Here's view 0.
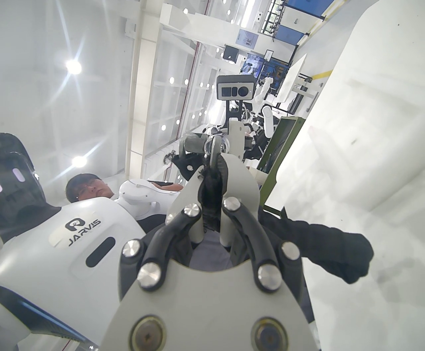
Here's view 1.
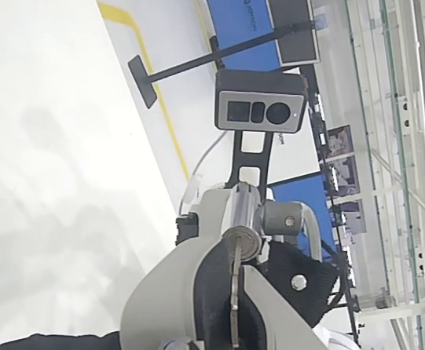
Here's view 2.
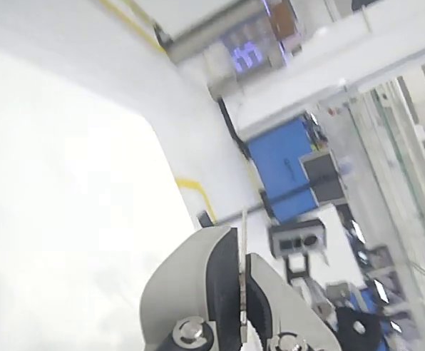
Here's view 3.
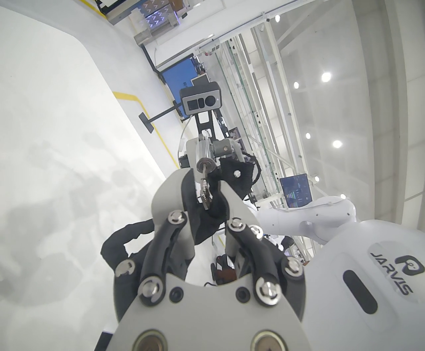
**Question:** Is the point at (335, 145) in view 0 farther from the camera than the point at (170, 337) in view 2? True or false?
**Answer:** true

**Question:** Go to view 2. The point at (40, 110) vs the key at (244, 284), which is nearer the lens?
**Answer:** the key at (244, 284)

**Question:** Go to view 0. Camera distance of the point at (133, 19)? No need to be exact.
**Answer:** 11 feet

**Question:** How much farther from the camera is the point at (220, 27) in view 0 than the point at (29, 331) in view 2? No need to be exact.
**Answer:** 12 feet

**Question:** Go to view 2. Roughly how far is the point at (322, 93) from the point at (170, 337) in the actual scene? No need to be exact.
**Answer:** 13 feet

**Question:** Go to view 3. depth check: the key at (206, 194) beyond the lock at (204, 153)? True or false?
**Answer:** false

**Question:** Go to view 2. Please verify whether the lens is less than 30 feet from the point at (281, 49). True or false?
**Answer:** true

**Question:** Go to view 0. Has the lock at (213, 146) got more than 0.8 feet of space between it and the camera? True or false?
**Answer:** false

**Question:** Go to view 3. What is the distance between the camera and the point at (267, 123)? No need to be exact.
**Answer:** 17 feet

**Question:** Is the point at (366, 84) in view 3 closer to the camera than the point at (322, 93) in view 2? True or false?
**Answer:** true

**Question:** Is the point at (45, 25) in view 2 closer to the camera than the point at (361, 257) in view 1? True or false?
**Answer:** true

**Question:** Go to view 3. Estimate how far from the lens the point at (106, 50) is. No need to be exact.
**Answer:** 7 feet

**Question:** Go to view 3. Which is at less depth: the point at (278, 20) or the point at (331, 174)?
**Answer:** the point at (278, 20)

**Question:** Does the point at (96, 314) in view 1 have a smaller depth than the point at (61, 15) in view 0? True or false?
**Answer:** true

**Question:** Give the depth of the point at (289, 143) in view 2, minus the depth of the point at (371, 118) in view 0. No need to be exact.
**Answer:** 14 feet

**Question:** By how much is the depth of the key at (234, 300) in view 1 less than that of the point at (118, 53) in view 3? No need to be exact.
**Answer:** 7 feet

